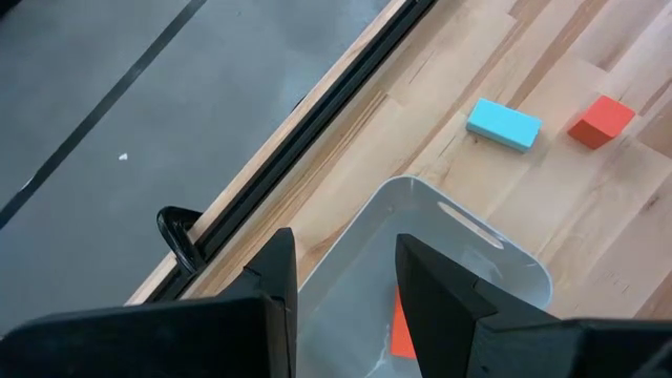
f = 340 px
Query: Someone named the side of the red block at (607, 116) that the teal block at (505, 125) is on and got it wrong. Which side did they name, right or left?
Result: right
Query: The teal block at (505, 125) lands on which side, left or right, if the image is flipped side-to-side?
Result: left
